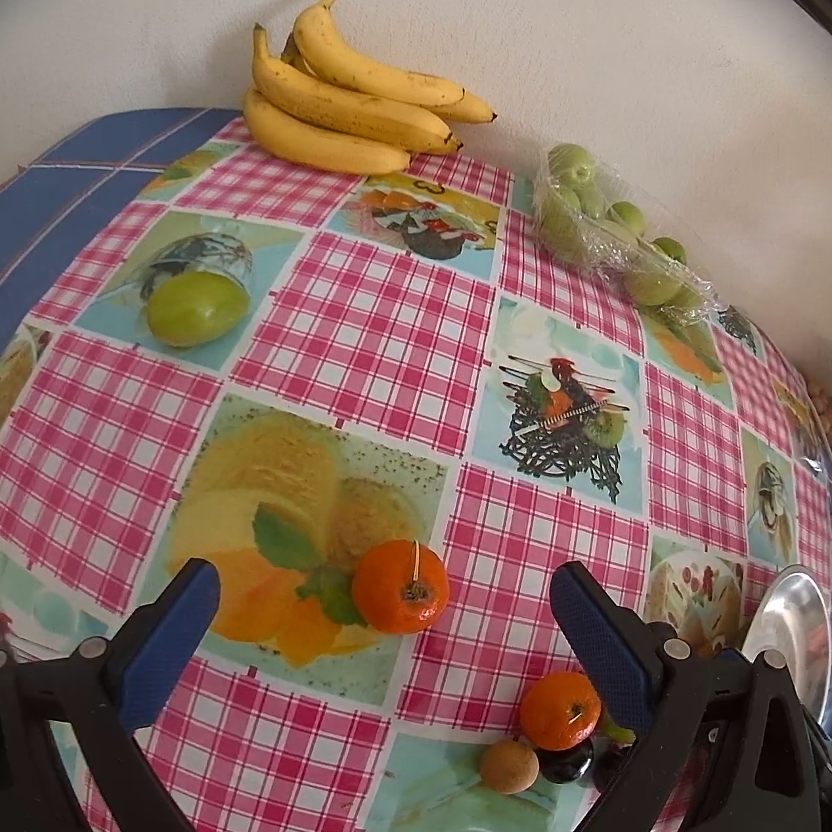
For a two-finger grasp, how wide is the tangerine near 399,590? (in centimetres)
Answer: It measures about 3.5cm.
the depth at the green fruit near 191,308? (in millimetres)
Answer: Approximately 166mm.
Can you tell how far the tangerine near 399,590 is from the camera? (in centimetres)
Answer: Roughly 13.2cm.
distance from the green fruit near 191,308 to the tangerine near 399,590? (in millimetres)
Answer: About 152mm apart.
